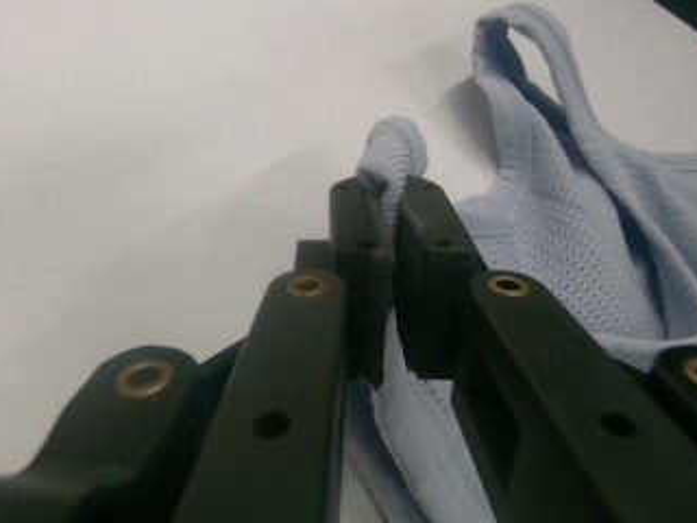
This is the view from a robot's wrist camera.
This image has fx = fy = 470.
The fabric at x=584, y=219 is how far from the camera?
17.9cm
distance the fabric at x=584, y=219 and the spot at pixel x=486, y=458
13.3cm
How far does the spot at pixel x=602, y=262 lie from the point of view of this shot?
17.4cm
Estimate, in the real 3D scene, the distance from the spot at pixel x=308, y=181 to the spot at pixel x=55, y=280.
8.5cm
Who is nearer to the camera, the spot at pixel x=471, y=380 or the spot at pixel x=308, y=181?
the spot at pixel x=471, y=380
